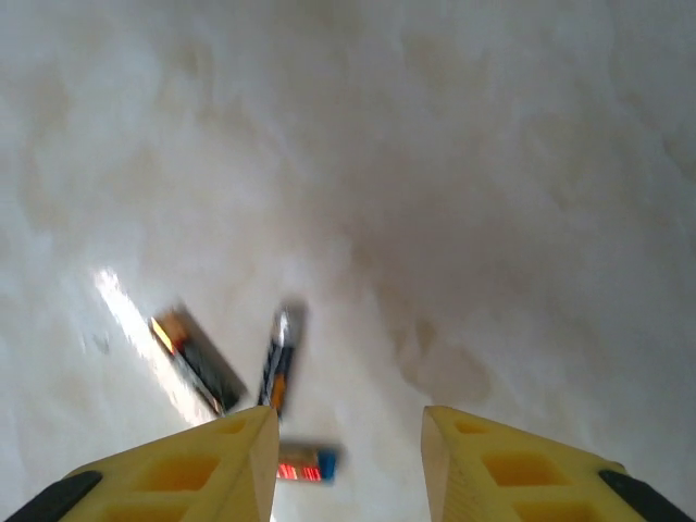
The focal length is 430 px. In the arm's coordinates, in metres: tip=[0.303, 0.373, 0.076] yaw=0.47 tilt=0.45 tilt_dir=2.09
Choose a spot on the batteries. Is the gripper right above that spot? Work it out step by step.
Batteries: pixel (280, 359)
Going straight down, the gripper lands at: (353, 360)
Error right in the image: about -0.026 m
Error up in the image: about 0.002 m
Image right, in the arm's axes = (cos(yaw), sin(yaw)) = (cos(0.47), sin(0.47)) = (0.892, 0.453)
Image up, in the arm's axes = (-sin(yaw), cos(yaw)) = (-0.453, 0.892)
Move = error right * image right + error up * image up = -0.026 * (0.892, 0.453) + 0.002 * (-0.453, 0.892) = (-0.024, -0.010) m
Goal = tip + move = (0.303, 0.373) + (-0.024, -0.010) = (0.279, 0.363) m
Distance to move = sqrt((-0.024)^2 + (-0.010)^2) = 0.026 m
Lined up (within 0.02 m)? 0.026 >= 0.02, so no
